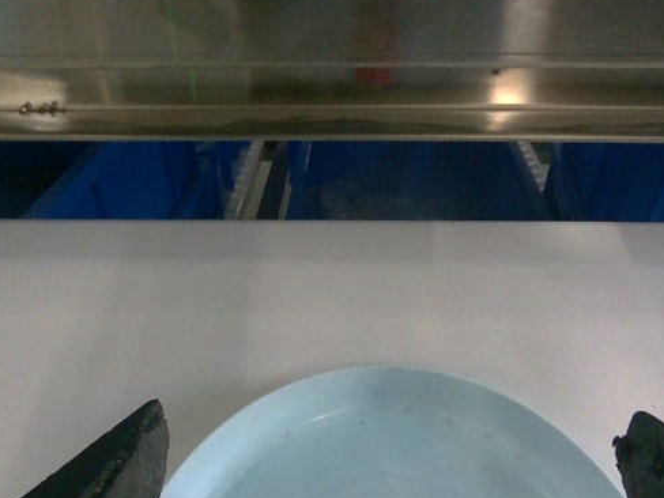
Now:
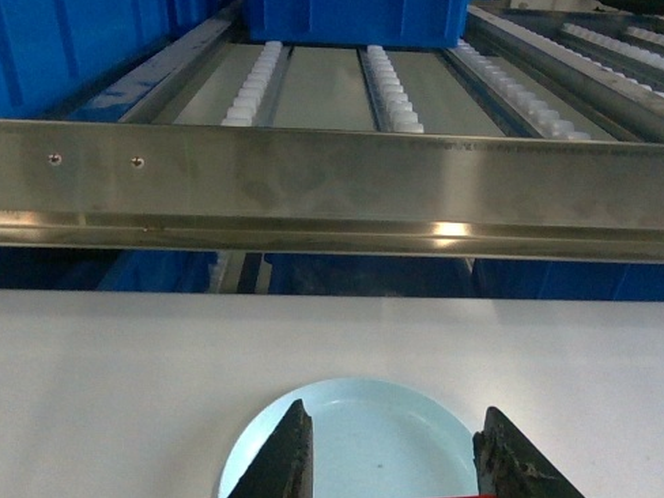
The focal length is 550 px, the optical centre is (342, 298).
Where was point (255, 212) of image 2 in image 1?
[191, 58]
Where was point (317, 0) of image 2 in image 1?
out of view
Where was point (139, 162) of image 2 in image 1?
out of view
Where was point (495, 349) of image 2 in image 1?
[631, 307]
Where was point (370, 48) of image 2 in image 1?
out of view
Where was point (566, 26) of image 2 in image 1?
out of view
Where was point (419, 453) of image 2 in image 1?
out of view
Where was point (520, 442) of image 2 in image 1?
on the gripper
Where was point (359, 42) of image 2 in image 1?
out of view
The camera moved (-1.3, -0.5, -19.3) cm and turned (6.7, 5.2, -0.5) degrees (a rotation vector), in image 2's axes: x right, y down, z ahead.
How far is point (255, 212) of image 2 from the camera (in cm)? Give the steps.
Match in image 1: (191, 58)
Lens distortion: small
Corrected for the turn = (191, 58) rotated by (-6.7, -5.2, 0.5) degrees = (145, 124)
Shift in x = 145 − 255 = -110 px
Pixels from centre = 145 − 342 = -197 px
Depth = (focal length × move right − pixels from centre × move ahead) / shift = (550 × (-1.3) − (-197) × (-19.3)) / (-110) = (-715 − 3802.1) / (-110) = -4517.1 / (-110) = 41.1 cm
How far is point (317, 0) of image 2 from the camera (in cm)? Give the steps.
Match in image 1: out of view, so can't triangulate
Depth ≈ 76.0 cm
